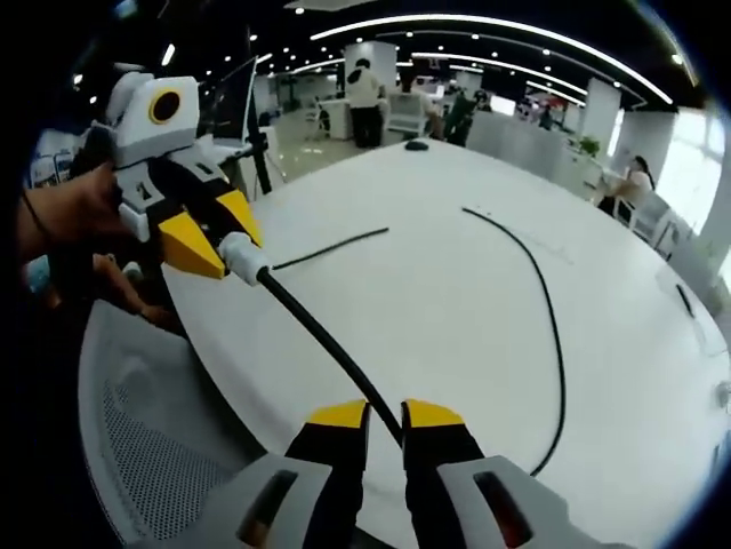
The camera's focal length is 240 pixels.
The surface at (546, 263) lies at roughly 0.396 m from the camera.
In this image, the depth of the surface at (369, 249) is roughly 0.408 m.
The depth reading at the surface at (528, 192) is 0.644 m.
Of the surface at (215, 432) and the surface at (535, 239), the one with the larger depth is the surface at (535, 239).
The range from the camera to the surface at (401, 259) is 0.392 m.
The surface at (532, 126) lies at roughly 0.757 m from the camera.
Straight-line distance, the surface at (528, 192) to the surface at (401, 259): 0.587 m.
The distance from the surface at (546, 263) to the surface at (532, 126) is 0.862 m.
